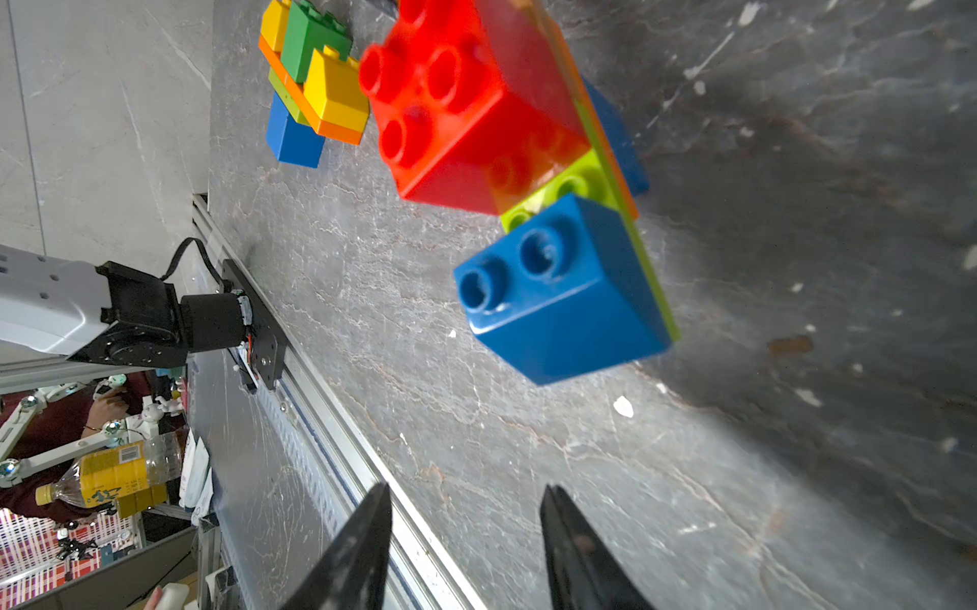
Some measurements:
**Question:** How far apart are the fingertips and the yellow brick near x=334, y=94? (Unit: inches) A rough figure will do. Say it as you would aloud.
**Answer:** Nine inches

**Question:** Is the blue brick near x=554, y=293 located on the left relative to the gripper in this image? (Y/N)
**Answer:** N

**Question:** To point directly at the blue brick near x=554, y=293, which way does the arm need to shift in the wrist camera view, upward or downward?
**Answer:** Up

